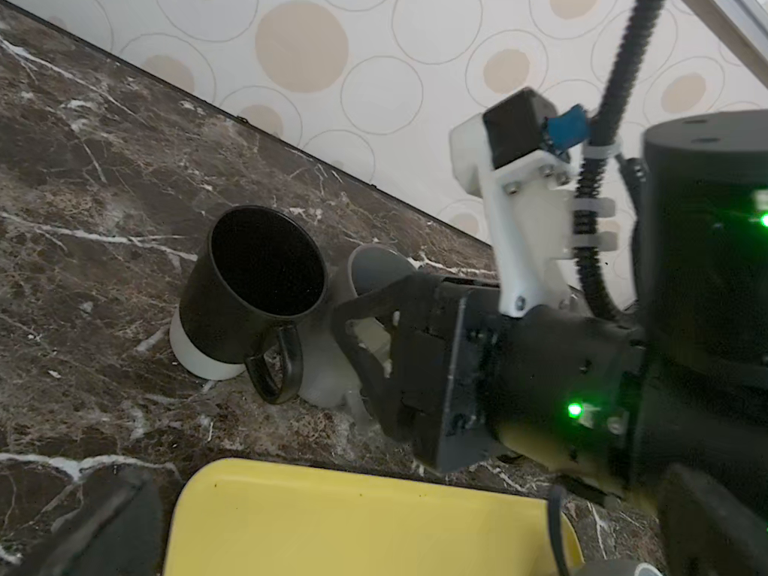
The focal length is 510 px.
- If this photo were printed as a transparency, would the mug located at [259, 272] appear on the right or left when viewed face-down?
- right
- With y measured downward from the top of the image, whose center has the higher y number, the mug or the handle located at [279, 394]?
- the handle
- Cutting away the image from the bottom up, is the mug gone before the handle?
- no
